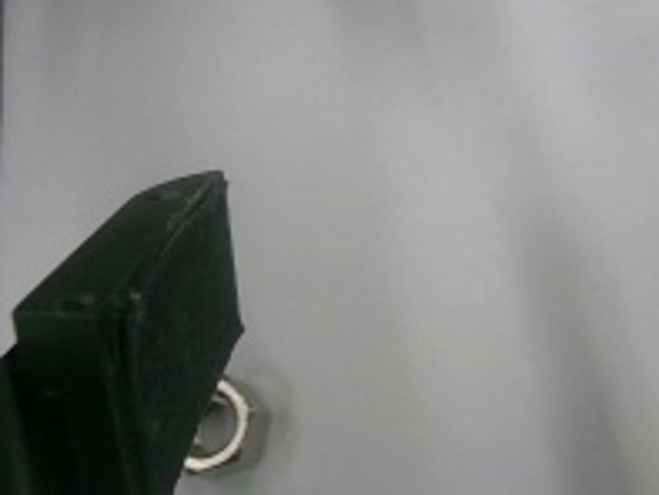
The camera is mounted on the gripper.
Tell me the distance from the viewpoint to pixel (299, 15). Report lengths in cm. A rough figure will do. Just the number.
22
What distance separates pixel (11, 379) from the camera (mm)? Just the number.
76
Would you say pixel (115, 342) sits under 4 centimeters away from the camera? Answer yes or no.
no
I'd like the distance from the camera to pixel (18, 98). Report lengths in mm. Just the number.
235
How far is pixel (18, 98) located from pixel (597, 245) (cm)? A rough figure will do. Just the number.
18
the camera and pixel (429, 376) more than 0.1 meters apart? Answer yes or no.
yes
